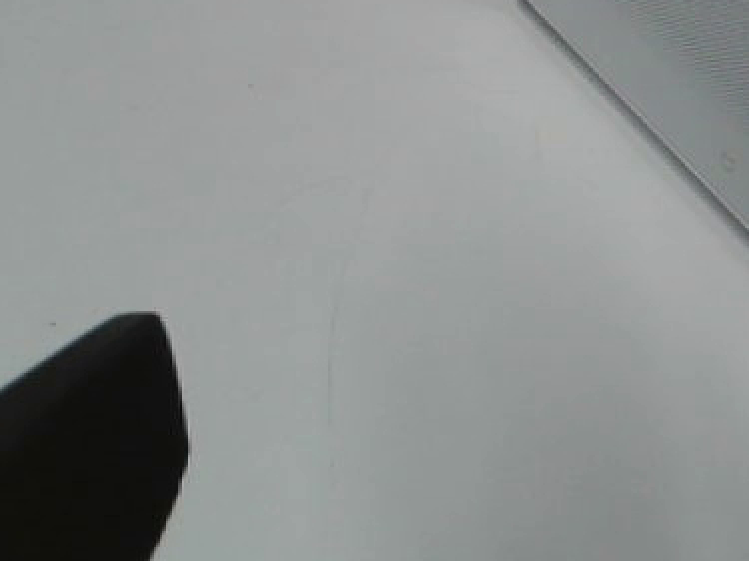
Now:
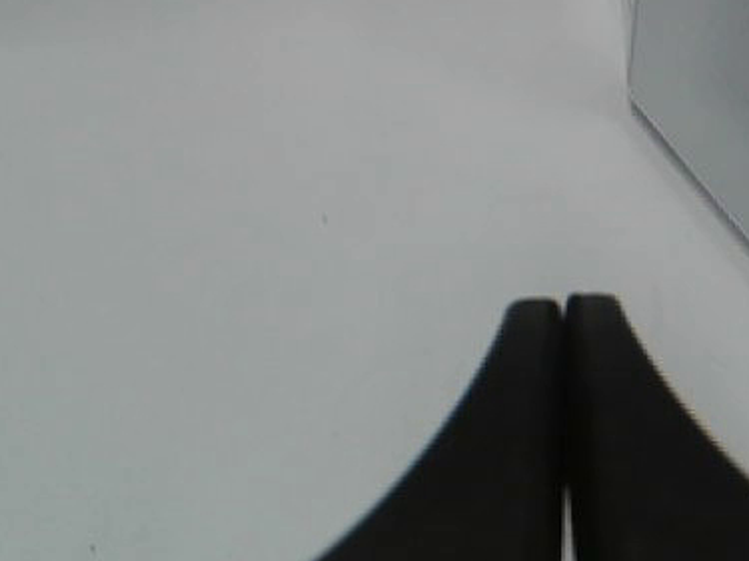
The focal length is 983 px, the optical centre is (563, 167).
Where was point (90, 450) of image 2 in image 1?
[51, 260]
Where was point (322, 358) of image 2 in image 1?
[252, 189]
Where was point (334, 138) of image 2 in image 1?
[259, 28]
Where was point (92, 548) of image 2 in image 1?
[55, 329]
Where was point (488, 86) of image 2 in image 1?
out of view
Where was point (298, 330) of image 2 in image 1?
[230, 169]
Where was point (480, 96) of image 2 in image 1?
out of view
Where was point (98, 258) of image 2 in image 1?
[52, 121]
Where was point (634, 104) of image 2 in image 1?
out of view
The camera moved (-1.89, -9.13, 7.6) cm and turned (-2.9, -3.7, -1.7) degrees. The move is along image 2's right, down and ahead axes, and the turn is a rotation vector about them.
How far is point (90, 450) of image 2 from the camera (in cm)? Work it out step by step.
Same point in image 1: (51, 260)
Lens distortion: small
Corrected for the turn = (51, 260) rotated by (2.9, 3.7, 1.7) degrees = (129, 194)
Parallax in y = 194 - 450 = -256 px
Pixels from centre = 194 - 167 = 27 px
Depth = (focal length * move down - pixels from centre * move ahead) / parallax = (983 * (-9.13) - 27 * 7.6) / (-256) = (-8974.79 - 205.2) / (-256) = -9179.99 / (-256) = 35.9 cm
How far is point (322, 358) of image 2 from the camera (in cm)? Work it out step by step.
Same point in image 1: (252, 189)
Lens distortion: small
Corrected for the turn = (252, 189) rotated by (2.9, 3.7, 1.7) degrees = (321, 131)
Parallax in y = 131 - 358 = -227 px
Pixels from centre = 131 - 167 = -36 px
Depth = (focal length * move down - pixels from centre * move ahead) / parallax = (983 * (-9.13) - (-36) * 7.6) / (-227) = (-8974.79 - (-273.6)) / (-227) = -8701.19 / (-227) = 38.3 cm
